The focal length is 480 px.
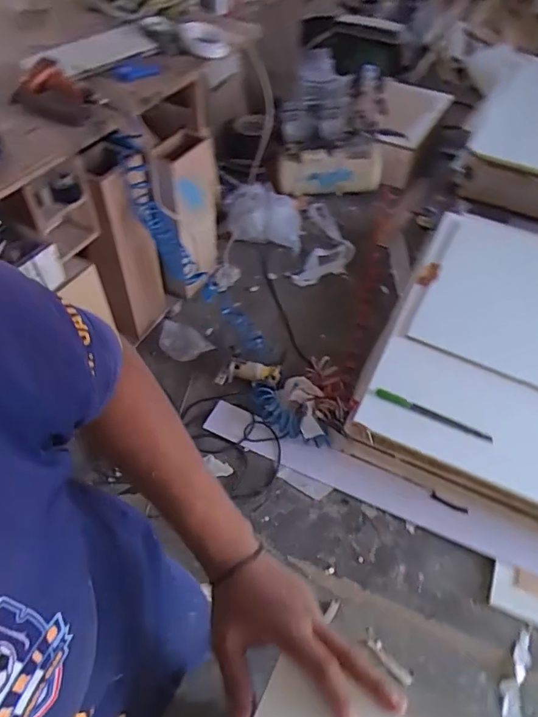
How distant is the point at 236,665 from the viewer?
36.4 centimetres

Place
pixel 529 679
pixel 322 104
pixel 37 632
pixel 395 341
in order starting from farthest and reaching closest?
1. pixel 322 104
2. pixel 395 341
3. pixel 529 679
4. pixel 37 632

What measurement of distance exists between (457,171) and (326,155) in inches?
30.70

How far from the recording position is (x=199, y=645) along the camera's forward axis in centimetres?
70.4

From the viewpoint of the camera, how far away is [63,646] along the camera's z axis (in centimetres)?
23.3

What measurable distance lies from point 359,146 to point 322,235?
1.492 ft

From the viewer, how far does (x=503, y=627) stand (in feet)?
4.205

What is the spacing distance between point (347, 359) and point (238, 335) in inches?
17.06

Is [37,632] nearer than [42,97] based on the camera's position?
Yes

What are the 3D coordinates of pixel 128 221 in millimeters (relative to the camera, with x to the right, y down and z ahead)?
(-436, -427, 1496)

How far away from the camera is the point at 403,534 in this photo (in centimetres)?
143.3

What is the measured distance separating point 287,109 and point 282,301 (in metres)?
0.941

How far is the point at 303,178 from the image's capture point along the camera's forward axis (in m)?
2.477

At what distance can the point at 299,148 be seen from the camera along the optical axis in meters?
2.402

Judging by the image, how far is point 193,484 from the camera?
41.1 cm

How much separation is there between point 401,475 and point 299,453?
1.086ft

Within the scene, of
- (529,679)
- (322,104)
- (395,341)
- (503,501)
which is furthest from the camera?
(322,104)

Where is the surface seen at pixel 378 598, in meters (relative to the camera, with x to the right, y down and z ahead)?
(0.305, 0.665, 1.336)

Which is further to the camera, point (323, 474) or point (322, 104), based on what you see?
point (322, 104)

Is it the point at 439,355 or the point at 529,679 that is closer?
the point at 529,679

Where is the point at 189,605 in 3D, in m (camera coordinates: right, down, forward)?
(-0.106, 0.330, 0.644)

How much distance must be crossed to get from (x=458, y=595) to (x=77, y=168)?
1545mm

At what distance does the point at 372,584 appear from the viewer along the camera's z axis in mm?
1348
